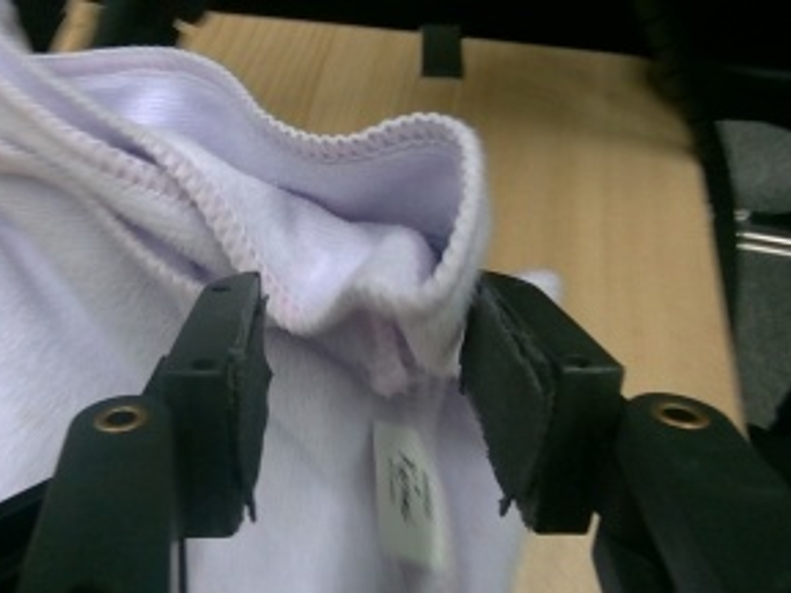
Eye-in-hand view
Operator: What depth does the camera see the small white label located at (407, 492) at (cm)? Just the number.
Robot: 16.6
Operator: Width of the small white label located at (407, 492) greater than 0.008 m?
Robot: yep
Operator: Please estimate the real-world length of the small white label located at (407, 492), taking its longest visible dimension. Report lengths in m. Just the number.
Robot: 0.038
